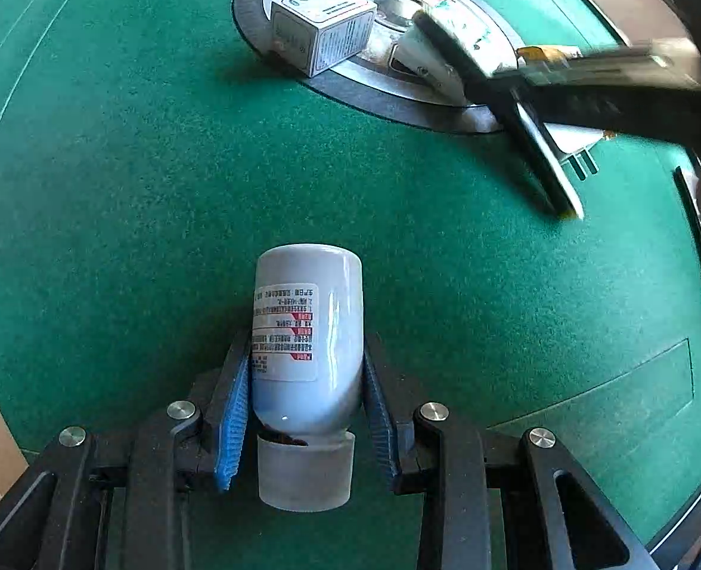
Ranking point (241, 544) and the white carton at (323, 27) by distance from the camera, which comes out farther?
the white carton at (323, 27)
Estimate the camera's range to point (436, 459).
72 mm
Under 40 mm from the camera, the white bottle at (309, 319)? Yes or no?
no
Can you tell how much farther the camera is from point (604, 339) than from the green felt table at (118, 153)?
31 mm
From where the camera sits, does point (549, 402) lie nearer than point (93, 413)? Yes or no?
no
